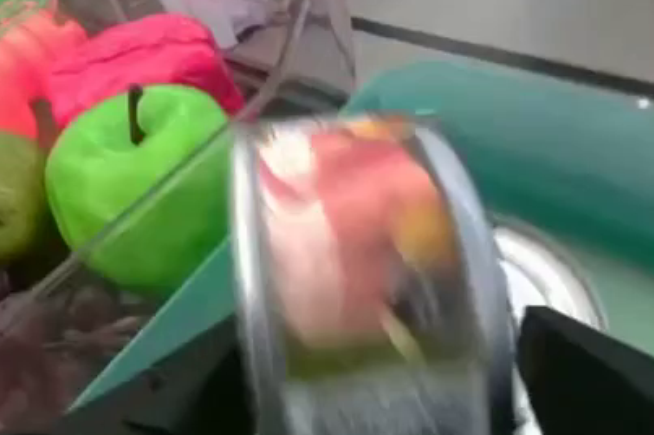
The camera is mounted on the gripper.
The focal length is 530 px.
1. Up or down, in the image from the gripper's camera, to point the fingers at the tin can at (370, 322)?
up
2. How far do the fingertips need to slide left or right to match up with the tin can at (370, 322)? (in cm) Count right as positive.
-0.6
3. Please tell me the depth of the tin can at (370, 322) as seen from the camera. (in cm)
7.8
